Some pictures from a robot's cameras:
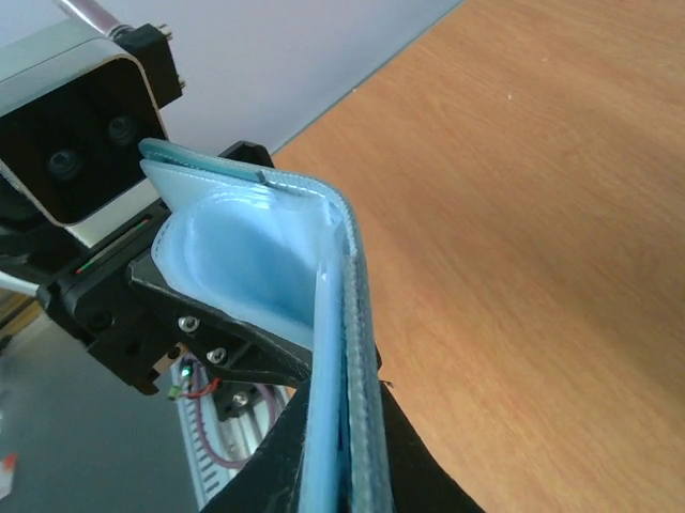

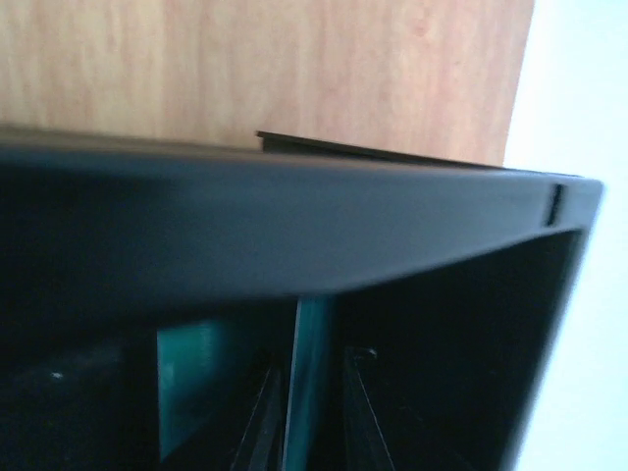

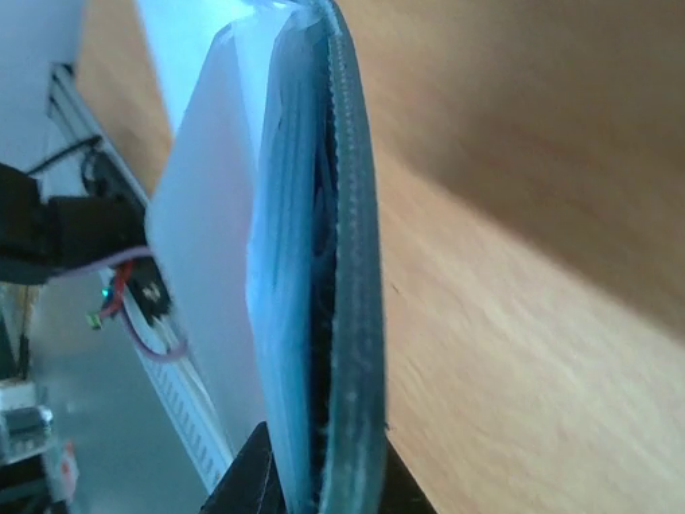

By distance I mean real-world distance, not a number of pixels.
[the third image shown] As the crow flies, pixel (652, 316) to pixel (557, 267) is 3.2 cm.
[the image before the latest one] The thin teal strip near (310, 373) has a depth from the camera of 11.1 cm.
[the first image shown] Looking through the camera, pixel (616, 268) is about 35.0 cm away.
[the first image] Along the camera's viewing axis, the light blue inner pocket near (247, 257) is 11.6 cm out.
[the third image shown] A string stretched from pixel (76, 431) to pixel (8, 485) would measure 288.7 cm.
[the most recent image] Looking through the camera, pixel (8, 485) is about 284.4 cm away.
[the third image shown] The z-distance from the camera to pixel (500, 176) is 19.6 cm.
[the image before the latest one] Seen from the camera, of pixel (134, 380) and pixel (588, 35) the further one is pixel (588, 35).
